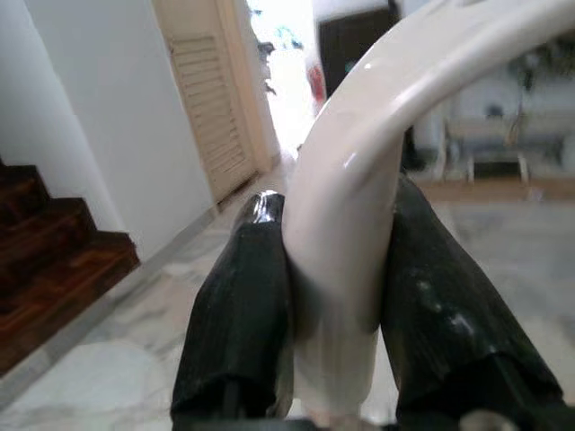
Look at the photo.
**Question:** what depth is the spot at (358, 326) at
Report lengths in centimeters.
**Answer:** 7.6

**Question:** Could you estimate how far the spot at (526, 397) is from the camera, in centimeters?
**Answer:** 6.8

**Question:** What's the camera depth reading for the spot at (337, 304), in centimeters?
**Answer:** 6.9

